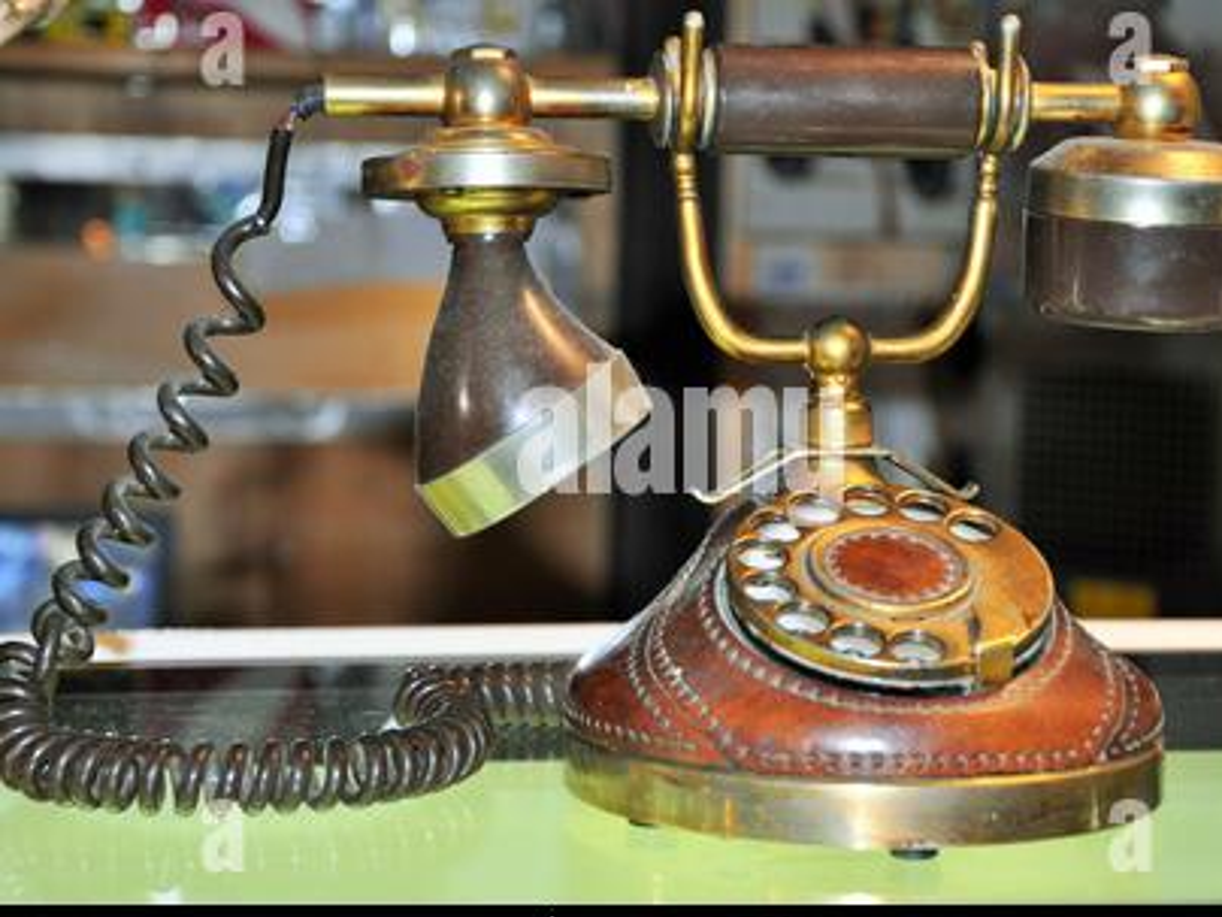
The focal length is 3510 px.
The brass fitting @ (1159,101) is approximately 1.9 cm in width.
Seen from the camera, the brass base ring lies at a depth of 85.3 cm.
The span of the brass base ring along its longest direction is 14.4 cm.
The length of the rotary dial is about 8.3 cm.
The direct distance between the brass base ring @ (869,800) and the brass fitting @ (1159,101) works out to 20.3 cm.
